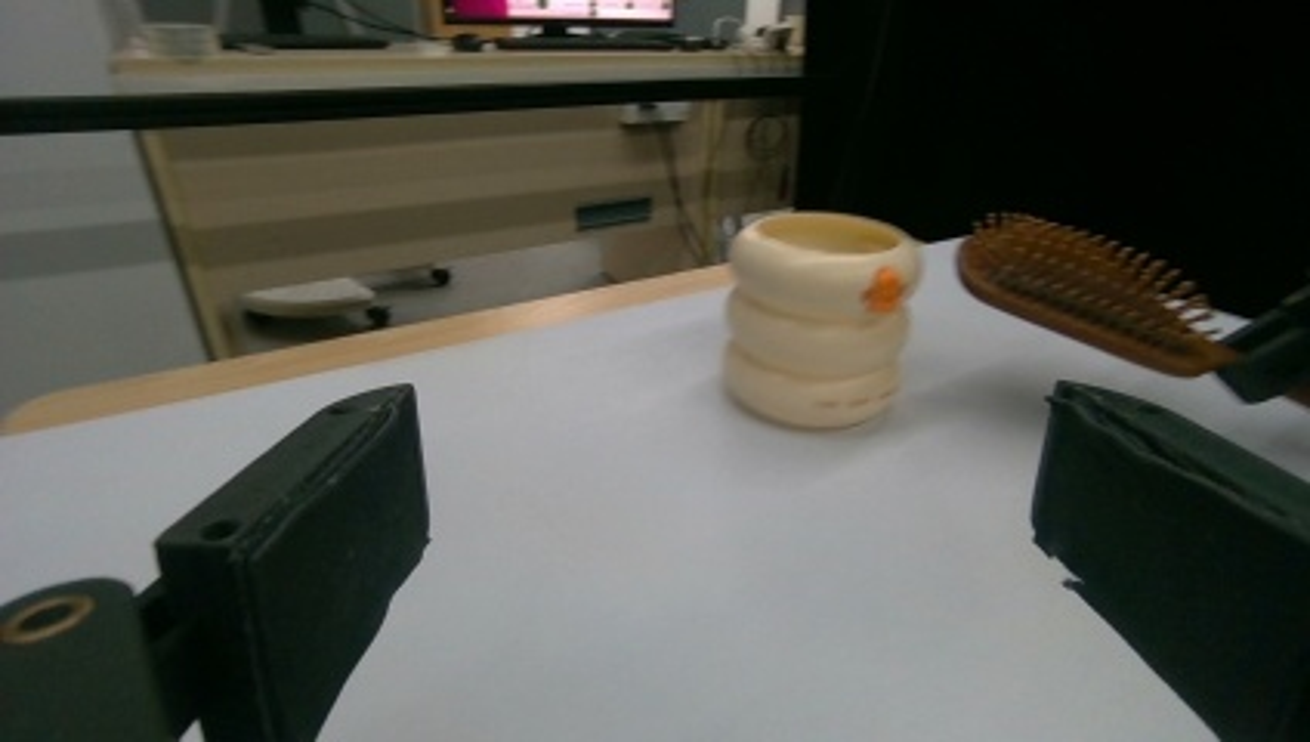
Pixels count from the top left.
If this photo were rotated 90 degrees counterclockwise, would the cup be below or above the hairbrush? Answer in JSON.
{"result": "below"}
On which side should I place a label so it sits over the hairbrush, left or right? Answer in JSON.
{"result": "right"}
